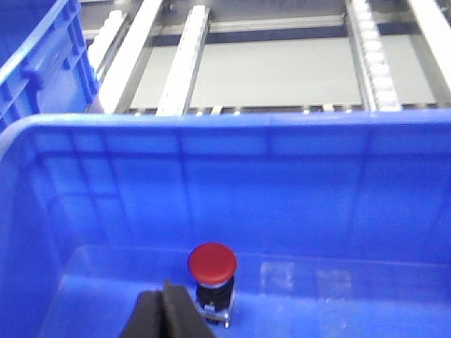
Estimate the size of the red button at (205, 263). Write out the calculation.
True size ≈ 3.8 cm
Opposite edges: (187, 263), (237, 263)
Apparent size = 237 − 187 = 50 px
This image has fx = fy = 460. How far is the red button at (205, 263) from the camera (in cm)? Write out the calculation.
Depth = focal length × true size ÷ apparent size = 460 × 3.8 ÷ 50 = 35.0 cm
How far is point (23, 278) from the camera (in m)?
0.383
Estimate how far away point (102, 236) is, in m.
0.463
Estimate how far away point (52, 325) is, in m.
0.417
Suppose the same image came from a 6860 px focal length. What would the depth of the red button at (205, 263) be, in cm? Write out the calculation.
Depth = focal length × true size ÷ apparent size = 6860 × 3.8 ÷ 50 = 521.4 cm
